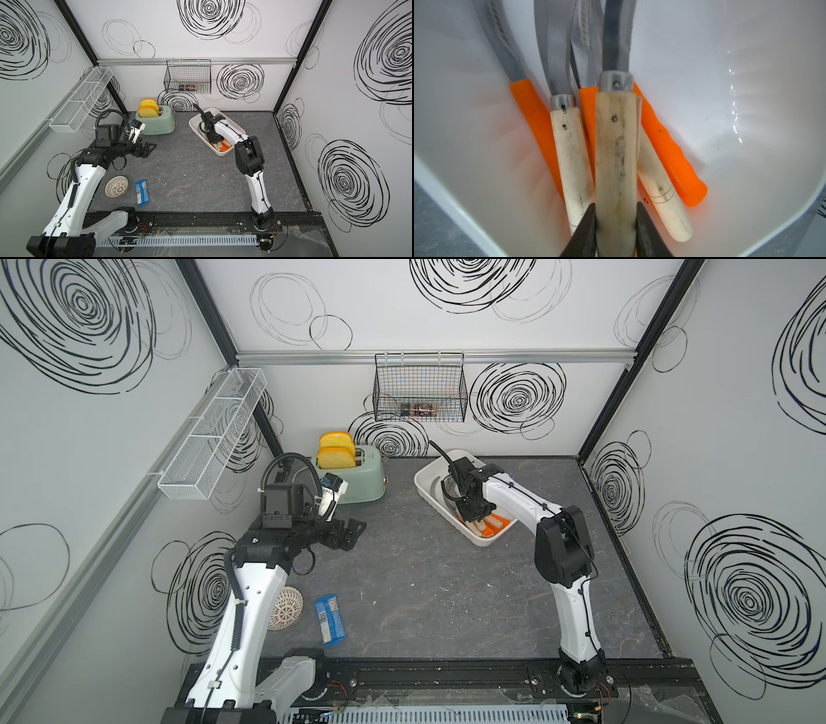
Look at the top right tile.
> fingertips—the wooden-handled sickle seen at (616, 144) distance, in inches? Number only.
2.1
